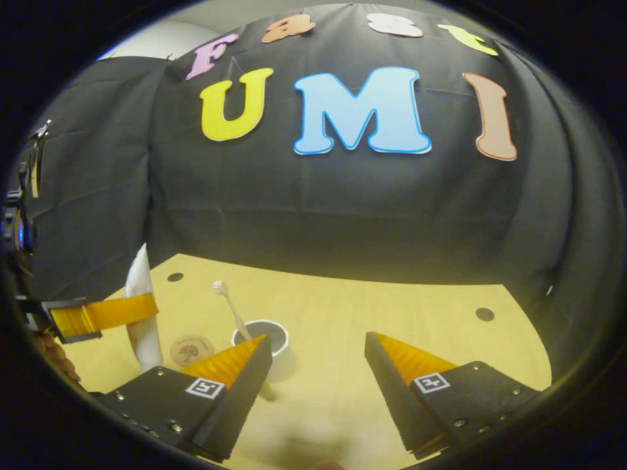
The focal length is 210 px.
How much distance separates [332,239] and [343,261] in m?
0.077

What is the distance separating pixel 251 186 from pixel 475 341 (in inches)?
29.01

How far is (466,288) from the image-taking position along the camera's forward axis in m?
0.434

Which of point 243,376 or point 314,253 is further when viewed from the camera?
point 314,253

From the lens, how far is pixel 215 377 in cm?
7.4

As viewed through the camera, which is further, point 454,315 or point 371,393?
point 454,315

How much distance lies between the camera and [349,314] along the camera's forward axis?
0.393 meters

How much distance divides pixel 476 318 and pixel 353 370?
307 mm

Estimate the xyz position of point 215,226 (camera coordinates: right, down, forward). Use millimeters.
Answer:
(-355, -38, 704)

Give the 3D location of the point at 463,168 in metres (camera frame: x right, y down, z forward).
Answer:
(0.368, -0.191, 0.394)

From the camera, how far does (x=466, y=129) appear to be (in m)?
0.355

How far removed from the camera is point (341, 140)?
0.490 metres

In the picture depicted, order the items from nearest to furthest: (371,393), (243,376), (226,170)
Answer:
(243,376), (371,393), (226,170)

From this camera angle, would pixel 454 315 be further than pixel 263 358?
Yes

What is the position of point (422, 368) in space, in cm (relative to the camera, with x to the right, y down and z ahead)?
(5.8, 8.0, 7.8)

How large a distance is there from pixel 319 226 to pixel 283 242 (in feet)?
0.423

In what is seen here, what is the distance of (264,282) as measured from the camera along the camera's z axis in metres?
0.507

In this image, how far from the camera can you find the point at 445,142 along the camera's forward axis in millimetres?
392

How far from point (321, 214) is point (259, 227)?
8.23 inches

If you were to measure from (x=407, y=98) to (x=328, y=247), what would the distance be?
0.523m

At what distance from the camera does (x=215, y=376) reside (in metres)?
0.075

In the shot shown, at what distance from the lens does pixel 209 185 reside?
662mm

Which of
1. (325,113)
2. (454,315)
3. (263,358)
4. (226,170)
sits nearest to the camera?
(263,358)
